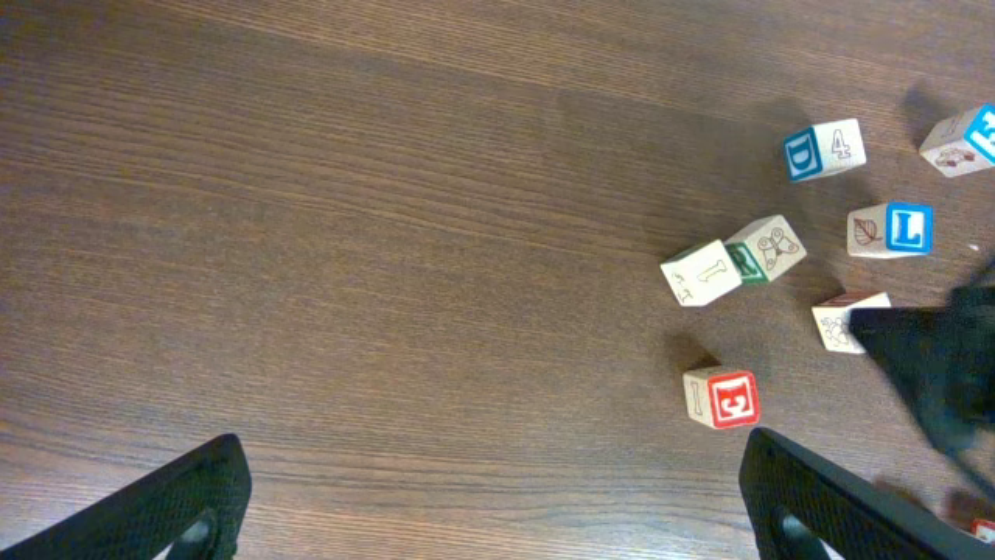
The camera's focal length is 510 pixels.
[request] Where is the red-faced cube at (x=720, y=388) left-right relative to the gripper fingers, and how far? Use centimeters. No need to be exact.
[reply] 13 centimeters to the right or so.
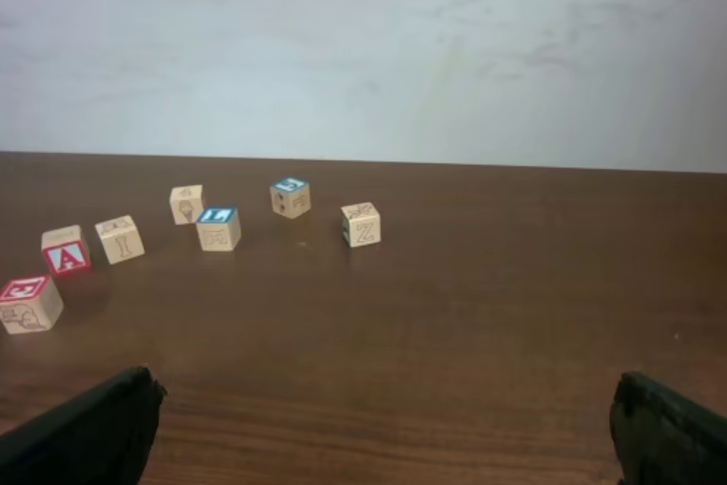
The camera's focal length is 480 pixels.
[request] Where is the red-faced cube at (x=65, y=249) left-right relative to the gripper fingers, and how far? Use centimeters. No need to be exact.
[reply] 28 centimeters to the left or so.
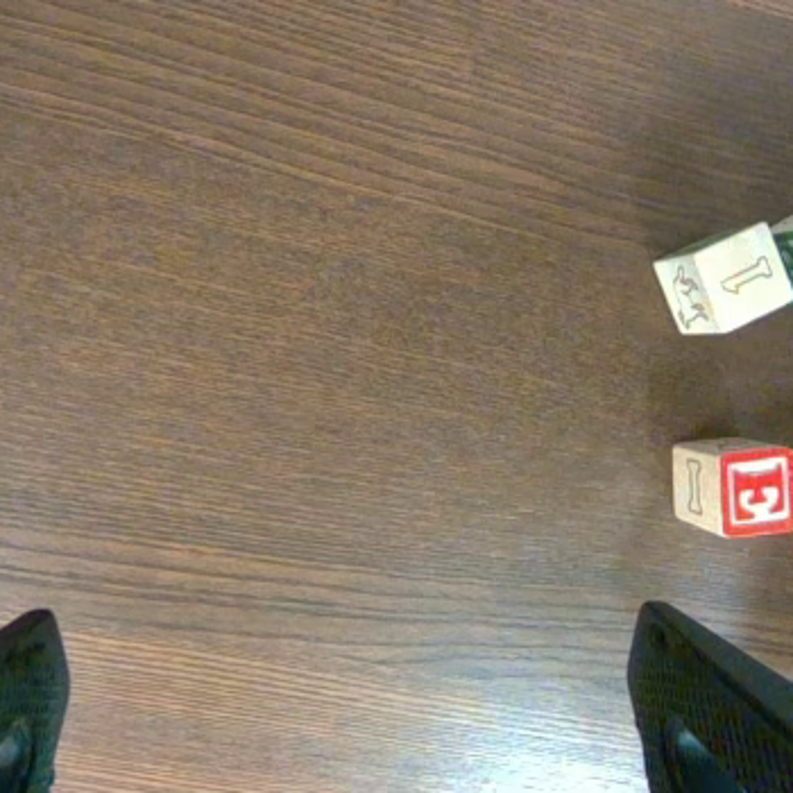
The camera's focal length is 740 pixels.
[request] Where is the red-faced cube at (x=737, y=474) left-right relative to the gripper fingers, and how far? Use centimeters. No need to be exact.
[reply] 14 centimeters to the right or so.
